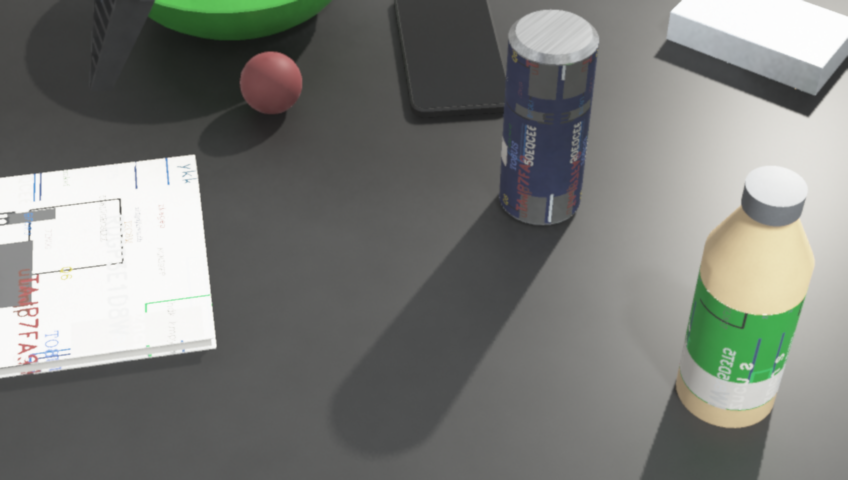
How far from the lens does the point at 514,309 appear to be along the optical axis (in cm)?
79.8

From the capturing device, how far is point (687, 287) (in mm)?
812

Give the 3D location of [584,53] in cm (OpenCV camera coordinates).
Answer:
(9.2, -10.7, 76.2)

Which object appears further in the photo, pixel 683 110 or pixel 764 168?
pixel 683 110

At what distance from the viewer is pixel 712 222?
85.4 centimetres

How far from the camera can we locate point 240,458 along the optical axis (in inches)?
28.25

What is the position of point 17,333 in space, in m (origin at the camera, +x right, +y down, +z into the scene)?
(-0.236, 0.054, 0.769)

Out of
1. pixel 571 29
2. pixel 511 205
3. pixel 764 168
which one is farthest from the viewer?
pixel 511 205

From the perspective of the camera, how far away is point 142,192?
2.815ft

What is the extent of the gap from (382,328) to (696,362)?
18.6cm

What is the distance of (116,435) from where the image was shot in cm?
72.8

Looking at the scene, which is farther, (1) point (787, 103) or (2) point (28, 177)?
(1) point (787, 103)

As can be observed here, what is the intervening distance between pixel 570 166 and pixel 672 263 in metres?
0.09

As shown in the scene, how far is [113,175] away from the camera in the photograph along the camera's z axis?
87.0 cm

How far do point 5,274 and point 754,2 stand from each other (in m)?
0.57

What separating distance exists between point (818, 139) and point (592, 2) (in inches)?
8.57

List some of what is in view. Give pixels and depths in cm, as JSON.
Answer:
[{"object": "can", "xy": [547, 115], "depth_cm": 78.4}]

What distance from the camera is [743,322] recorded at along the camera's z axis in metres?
0.68
